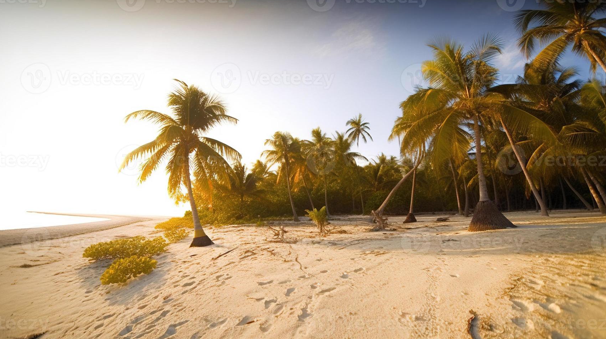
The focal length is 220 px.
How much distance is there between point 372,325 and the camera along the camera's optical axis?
252 cm

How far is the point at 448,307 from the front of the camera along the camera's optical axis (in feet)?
9.01

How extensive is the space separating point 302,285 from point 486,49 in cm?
1048

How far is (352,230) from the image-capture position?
10.3 m

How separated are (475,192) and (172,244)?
3030 cm

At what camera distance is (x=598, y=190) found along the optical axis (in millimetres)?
12096

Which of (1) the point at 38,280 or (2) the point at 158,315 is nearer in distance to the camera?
(2) the point at 158,315

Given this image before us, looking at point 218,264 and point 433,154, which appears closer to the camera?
point 218,264

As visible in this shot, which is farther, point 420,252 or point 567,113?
point 567,113

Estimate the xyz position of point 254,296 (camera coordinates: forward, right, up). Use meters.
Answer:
(3.44, -0.75, -1.96)

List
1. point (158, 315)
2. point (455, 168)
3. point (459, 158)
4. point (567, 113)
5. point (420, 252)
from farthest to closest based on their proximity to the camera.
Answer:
point (455, 168)
point (567, 113)
point (459, 158)
point (420, 252)
point (158, 315)

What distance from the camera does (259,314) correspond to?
9.60 ft

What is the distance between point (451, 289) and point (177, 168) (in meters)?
9.11

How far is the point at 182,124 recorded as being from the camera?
891cm

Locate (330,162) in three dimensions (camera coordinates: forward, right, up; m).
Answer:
(22.12, 2.65, 0.64)

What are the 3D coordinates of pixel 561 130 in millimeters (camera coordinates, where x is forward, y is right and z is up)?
(10068, 11383, 1706)

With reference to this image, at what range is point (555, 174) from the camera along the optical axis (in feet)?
50.5

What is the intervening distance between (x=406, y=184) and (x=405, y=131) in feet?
51.7

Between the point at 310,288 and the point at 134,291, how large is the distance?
356 centimetres

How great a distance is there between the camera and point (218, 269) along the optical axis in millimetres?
4906

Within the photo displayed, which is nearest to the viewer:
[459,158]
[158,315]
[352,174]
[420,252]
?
[158,315]

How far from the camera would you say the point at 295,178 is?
21266 millimetres

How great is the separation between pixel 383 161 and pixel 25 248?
28.7 m
